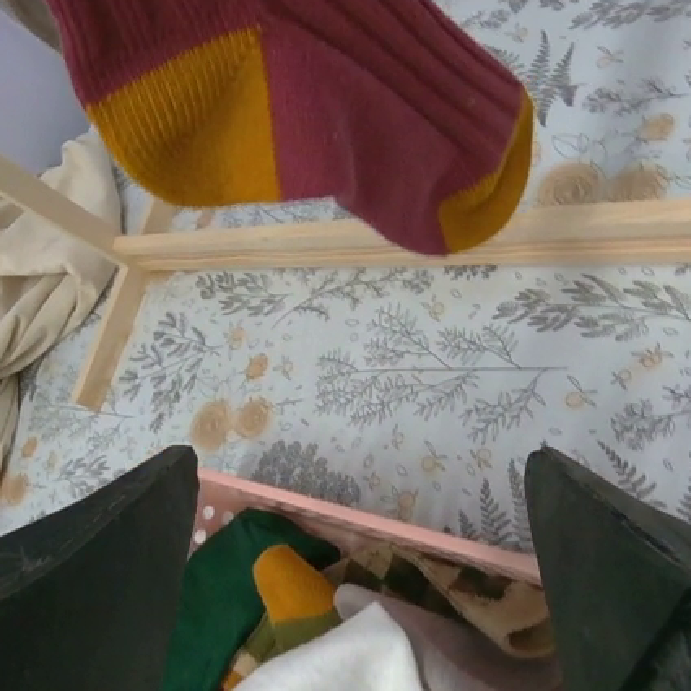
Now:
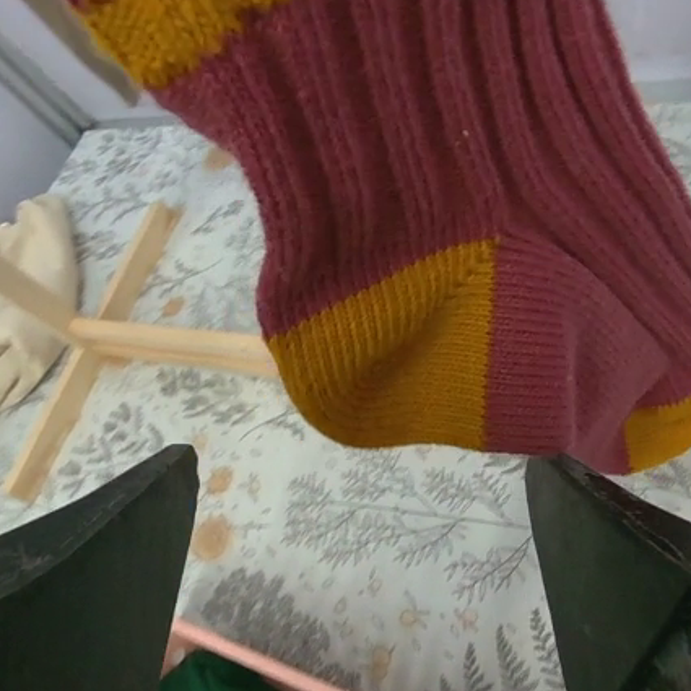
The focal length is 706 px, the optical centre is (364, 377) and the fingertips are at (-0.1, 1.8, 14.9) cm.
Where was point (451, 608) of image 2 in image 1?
[466, 450]
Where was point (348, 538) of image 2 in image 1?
[372, 401]
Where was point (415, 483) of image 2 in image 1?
[430, 343]
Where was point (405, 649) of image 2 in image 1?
[427, 491]
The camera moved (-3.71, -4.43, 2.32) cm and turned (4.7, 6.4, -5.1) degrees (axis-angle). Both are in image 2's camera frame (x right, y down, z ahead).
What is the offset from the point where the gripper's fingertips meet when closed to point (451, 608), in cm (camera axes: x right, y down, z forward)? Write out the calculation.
Same point in image 1: (466, 450)
Lens distortion: small
Corrected for the turn = (466, 450) rotated by (-4.7, -6.4, 5.1) degrees = (378, 514)
Shift in y = 514 − 608 = -94 px
Pixels from centre = 514 − 377 = 137 px
Depth = (focal length × move down − pixels from centre × move ahead) / shift = (706 × (-4.43) − 137 × 2.32) / (-94) = (-3127.58 − 317.84) / (-94) = -3445.42 / (-94) = 36.7 cm
Right of the camera = (x − centre x) × depth / focal length = (451 − 364) × 36.7 / 706 = 4.5 cm
Down from the camera = (y − centre y) × depth / focal length = (608 − 377) × 36.7 / 706 = 12.0 cm
Offset = (right, down, depth) − fingertips = (4.5, 12.0, 36.7) − (-0.1, 1.8, 14.9) = (4.6, 10.2, 21.8) cm
Would the fingertips close on that exact spot? no
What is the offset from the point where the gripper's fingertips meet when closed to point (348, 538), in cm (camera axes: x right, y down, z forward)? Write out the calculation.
Same point in image 1: (372, 401)
Lens distortion: small
Corrected for the turn = (372, 401) rotated by (-4.7, -6.4, 5.1) degrees = (288, 457)
Shift in y = 457 − 538 = -81 px
Pixels from centre = 457 − 377 = 80 px
Depth = (focal length × move down − pixels from centre × move ahead) / shift = (706 × (-4.43) − 80 × 2.32) / (-81) = (-3127.58 − 185.6) / (-81) = -3313.18 / (-81) = 40.9 cm
Right of the camera = (x − centre x) × depth / focal length = (348 − 364) × 40.9 / 706 = -0.9 cm
Down from the camera = (y − centre y) × depth / focal length = (538 − 377) × 40.9 / 706 = 9.3 cm
Offset = (right, down, depth) − fingertips = (-0.9, 9.3, 40.9) − (-0.1, 1.8, 14.9) = (-0.8, 7.5, 26.0) cm
Would the fingertips close on that exact spot? no
